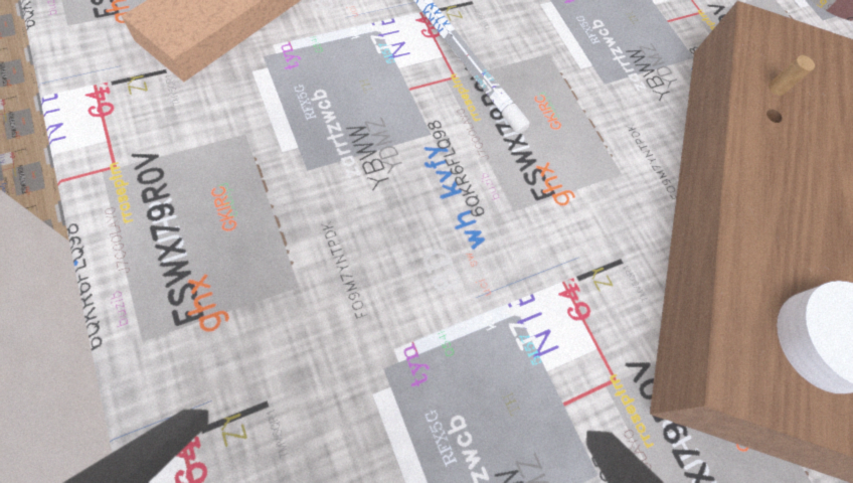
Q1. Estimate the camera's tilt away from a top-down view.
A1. 24 deg.

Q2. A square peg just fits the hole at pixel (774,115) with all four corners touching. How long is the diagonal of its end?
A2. 8 mm.

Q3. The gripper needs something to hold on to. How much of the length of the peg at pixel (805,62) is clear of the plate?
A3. 17 mm.

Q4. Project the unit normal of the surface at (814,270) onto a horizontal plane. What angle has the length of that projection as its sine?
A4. 0 deg.

